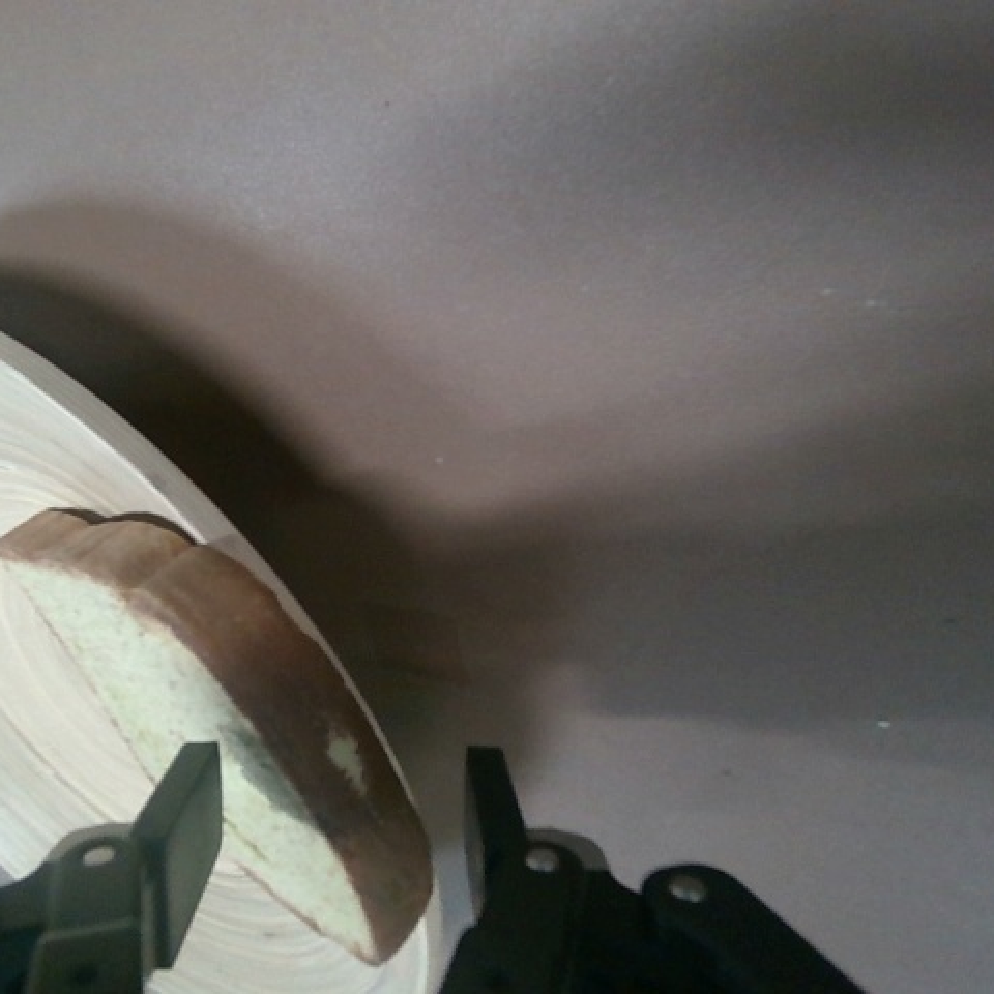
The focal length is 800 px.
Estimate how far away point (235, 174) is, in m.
0.172
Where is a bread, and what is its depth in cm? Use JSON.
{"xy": [189, 651], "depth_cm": 14.7}
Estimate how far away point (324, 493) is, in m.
0.205
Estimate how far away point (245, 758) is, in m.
0.162
